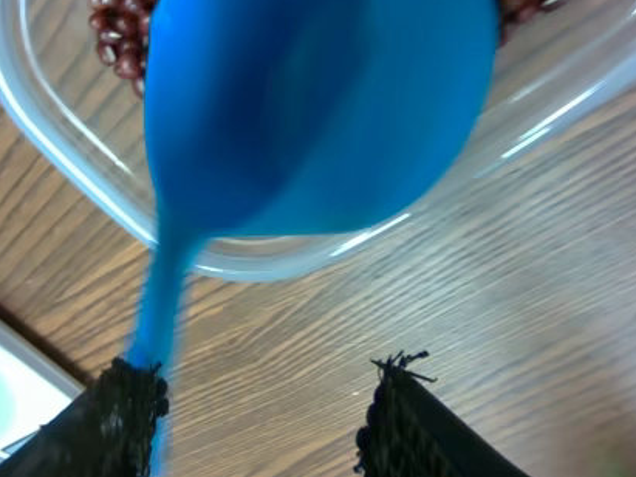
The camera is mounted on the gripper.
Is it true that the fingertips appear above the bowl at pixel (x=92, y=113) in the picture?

no

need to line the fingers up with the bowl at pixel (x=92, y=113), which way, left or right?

left

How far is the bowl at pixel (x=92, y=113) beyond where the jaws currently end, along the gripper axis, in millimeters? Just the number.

128

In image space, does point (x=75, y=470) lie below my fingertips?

yes

